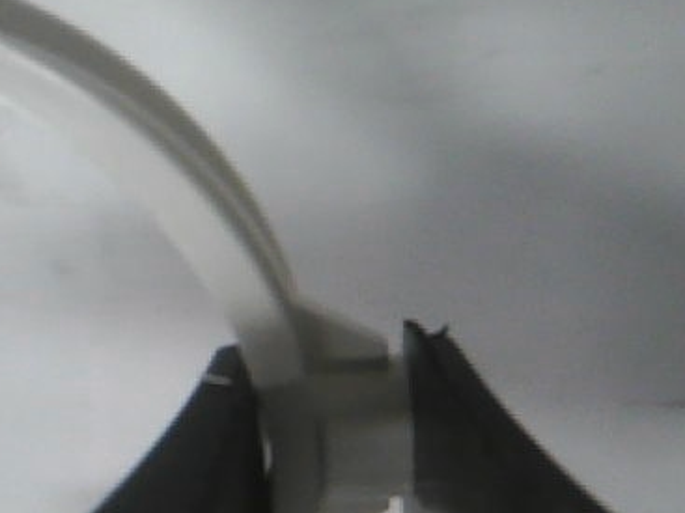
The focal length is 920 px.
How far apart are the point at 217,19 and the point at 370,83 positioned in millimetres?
31

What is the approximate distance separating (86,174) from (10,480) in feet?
0.231

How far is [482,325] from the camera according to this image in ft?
0.622

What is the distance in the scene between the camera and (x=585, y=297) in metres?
0.187

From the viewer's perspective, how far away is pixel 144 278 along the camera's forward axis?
186 millimetres

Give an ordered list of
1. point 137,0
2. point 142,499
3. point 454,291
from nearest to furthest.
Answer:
point 142,499 < point 137,0 < point 454,291

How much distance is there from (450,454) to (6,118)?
4.74 inches

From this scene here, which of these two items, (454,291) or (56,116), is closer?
(56,116)

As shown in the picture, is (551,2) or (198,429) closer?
(198,429)

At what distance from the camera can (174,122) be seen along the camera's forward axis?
0.103m

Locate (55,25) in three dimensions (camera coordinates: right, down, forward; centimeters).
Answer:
(-3.3, -2.6, 10.2)

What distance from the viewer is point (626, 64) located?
0.171m

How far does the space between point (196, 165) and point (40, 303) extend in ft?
0.331

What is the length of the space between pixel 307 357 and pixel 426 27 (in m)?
0.085

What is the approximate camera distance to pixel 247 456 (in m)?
0.088

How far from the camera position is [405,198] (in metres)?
0.180

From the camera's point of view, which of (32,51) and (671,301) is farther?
(671,301)

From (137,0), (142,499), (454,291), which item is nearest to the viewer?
(142,499)

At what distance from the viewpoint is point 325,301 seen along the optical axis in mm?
188

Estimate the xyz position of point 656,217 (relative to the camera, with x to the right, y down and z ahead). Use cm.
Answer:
(6.1, -0.8, 18.2)

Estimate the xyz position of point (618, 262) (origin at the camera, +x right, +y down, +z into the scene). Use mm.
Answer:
(55, 1, 185)

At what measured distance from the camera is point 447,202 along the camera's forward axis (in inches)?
7.10
